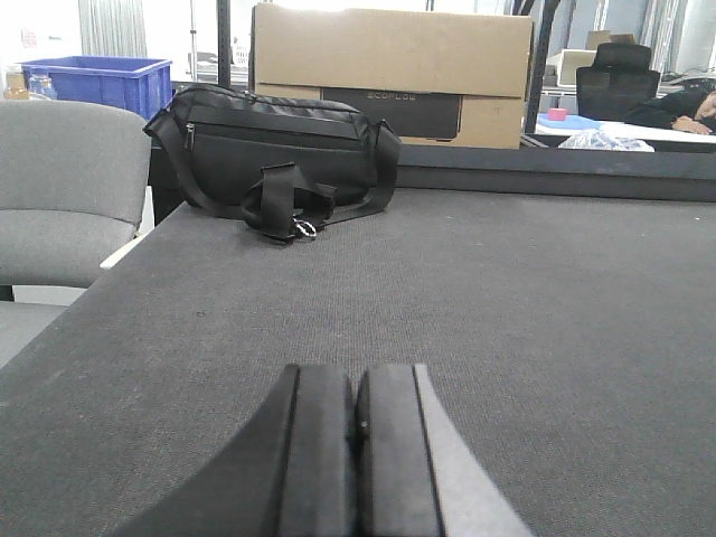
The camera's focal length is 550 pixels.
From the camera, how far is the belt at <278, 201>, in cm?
That's 65.7 cm.

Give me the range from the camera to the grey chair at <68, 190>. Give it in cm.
118.6 cm or so.

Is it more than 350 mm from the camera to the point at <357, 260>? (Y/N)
Y

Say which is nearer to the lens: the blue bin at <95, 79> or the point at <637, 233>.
Closer: the point at <637, 233>

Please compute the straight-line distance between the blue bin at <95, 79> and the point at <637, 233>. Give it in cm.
129.8 cm or so.

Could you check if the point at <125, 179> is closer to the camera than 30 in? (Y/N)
N

